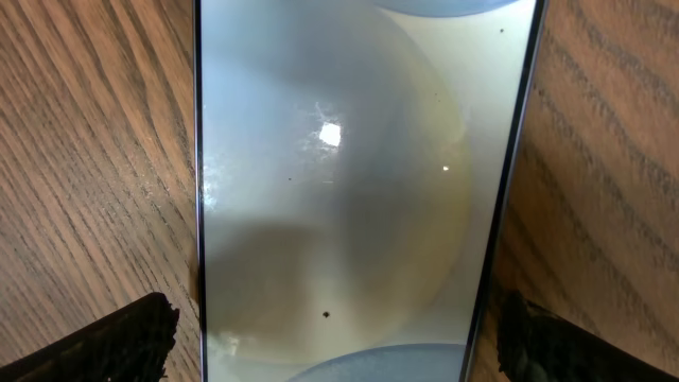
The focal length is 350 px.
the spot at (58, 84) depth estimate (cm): 9.3
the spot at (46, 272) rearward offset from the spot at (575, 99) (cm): 2.6
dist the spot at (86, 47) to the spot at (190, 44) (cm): 2.9
